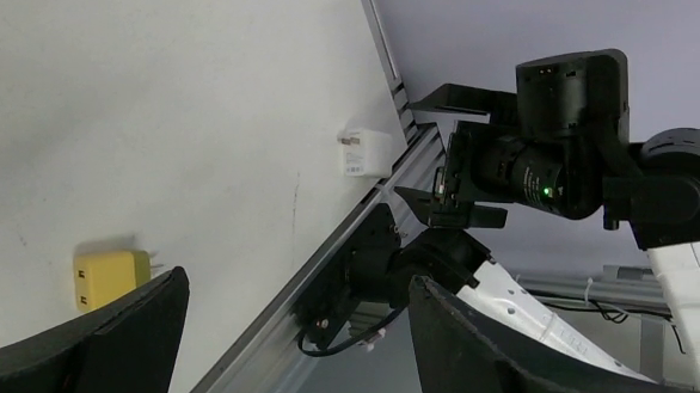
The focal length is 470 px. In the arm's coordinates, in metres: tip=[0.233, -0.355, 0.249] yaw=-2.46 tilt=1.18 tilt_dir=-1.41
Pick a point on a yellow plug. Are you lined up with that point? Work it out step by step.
Yellow plug: pixel (104, 275)
Spot straight below the gripper: (30, 262)
Gap right in the picture ~ 0.039 m
Gap up in the picture ~ -0.008 m
Picture right, in the arm's axes = (cos(yaw), sin(yaw)) = (cos(-2.46), sin(-2.46)) = (-0.777, -0.630)
Picture up, in the arm's axes = (-sin(yaw), cos(yaw)) = (0.630, -0.777)
Move = gap right * picture right + gap up * picture up = 0.039 * (-0.777, -0.630) + (-0.008) * (0.630, -0.777) = (-0.035, -0.018) m
Goal = tip + move = (0.233, -0.355) + (-0.035, -0.018) = (0.198, -0.373) m
Length of the move = sqrt((-0.035)**2 + (-0.018)**2) = 0.039 m
Lined up (within 0.02 m)? 0.039 >= 0.02, so no
